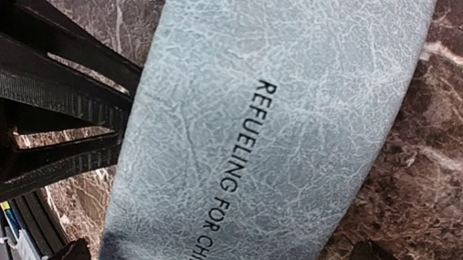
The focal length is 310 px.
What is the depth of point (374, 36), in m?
0.066
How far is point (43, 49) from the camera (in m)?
0.112
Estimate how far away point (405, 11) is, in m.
0.063
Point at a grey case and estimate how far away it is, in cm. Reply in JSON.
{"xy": [289, 36], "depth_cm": 7.0}
